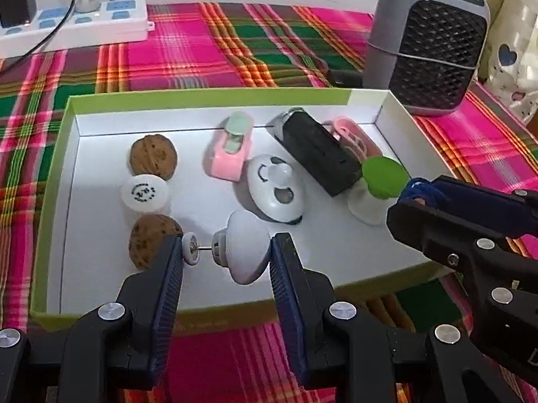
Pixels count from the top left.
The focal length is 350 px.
The pink toy car is the goal; which way does the white power strip move relative to the camera: farther or closer? -> closer
In the wrist camera image, does the black box at (320, 152) need to be moved right or left to be at the white capped jar? -> left
From the camera's view, to reach the pink toy car, which way must the white capped jar travel horizontally? -> right
The white power strip remains still. In the picture, must the pink toy car travel down or up to get to it? -> up
Against the white capped jar, is the white power strip farther from or nearer to the camera? Reply farther or closer. -> farther
Looking at the black box at (320, 152), would the white power strip have to come closer to the camera or go farther from it to end up there? -> closer
In the picture, would the white power strip be moved right or left to get to the panda-faced dome? -> right
